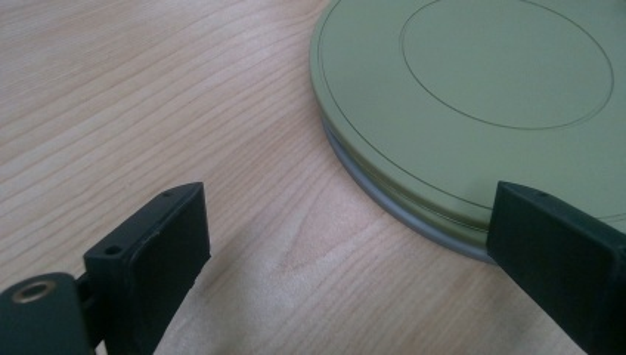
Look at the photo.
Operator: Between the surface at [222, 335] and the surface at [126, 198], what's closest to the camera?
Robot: the surface at [222, 335]
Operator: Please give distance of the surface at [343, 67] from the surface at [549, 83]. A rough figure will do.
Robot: About 7 cm apart.
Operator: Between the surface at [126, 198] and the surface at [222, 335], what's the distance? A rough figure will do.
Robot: approx 6 cm
